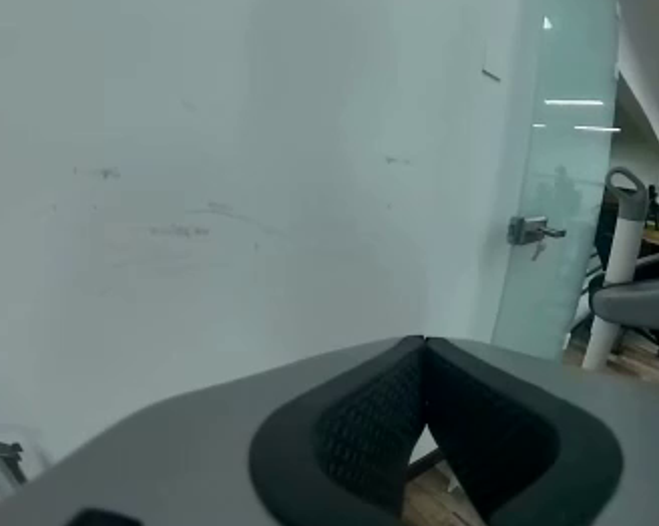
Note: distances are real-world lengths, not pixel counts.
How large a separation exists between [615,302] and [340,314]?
542 mm

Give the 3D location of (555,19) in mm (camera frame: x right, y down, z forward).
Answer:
(691, -781, 586)

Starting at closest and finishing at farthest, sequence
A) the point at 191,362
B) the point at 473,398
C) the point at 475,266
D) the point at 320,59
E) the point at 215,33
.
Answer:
1. the point at 473,398
2. the point at 215,33
3. the point at 320,59
4. the point at 191,362
5. the point at 475,266

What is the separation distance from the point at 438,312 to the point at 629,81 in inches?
103.60

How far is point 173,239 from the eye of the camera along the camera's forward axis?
1.559 ft

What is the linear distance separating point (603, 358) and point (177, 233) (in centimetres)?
54.6

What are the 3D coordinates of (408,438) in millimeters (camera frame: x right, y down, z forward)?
(23, 60, 98)

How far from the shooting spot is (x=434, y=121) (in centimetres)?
59.5

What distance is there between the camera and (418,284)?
74.0 cm

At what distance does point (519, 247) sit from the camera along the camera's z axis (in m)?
0.79

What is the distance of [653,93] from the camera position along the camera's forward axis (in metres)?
1.76

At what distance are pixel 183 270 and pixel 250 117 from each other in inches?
10.19

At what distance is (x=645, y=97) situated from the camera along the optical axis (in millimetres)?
1657

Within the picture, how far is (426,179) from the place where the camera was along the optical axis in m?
0.64

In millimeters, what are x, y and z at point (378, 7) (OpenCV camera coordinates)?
(63, -481, 446)

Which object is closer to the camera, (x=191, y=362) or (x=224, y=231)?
(x=224, y=231)

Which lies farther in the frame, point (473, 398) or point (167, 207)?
point (167, 207)

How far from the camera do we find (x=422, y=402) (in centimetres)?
10.4

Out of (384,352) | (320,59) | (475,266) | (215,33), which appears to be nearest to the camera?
(384,352)

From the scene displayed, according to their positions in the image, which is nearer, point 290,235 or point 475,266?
point 290,235

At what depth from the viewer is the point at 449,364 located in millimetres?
90

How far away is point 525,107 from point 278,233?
807mm
